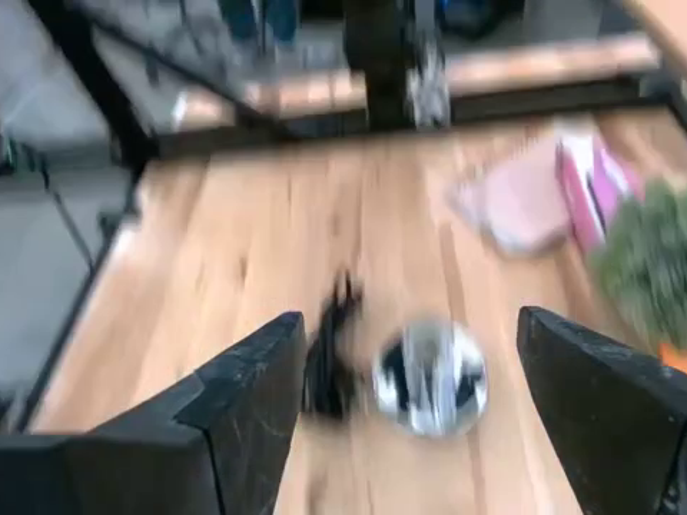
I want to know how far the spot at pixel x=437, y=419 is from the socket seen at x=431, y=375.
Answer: 35 millimetres.
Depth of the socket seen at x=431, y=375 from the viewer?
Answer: 385 millimetres.
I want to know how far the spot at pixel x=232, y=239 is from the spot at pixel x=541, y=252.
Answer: 355 millimetres.
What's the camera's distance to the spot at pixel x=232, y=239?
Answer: 575 millimetres.
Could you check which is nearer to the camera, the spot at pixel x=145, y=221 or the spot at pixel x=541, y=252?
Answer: The spot at pixel x=541, y=252.
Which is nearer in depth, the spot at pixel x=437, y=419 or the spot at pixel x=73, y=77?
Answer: The spot at pixel x=437, y=419.
